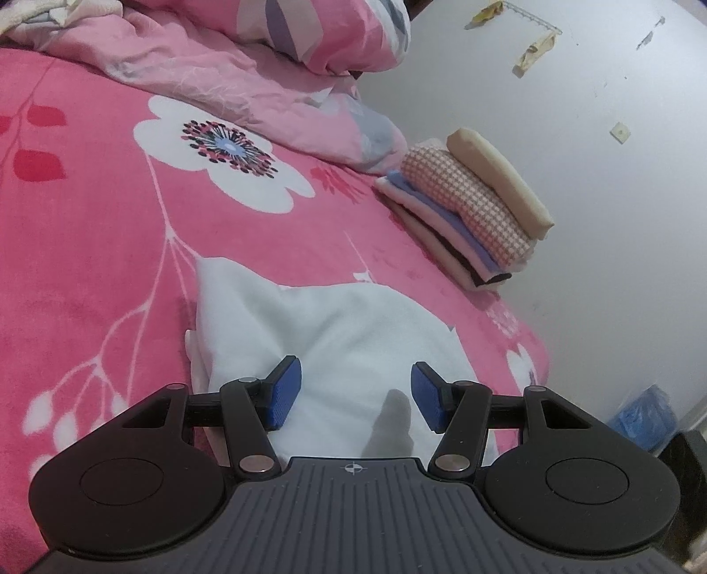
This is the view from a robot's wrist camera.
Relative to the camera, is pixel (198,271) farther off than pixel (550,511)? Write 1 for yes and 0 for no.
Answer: 1
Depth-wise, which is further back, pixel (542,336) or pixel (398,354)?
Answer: Pixel (542,336)
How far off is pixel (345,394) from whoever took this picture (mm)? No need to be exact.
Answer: 144 millimeters
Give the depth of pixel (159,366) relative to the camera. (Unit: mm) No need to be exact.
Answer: 127 millimeters
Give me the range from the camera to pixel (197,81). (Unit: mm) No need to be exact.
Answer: 342 millimeters
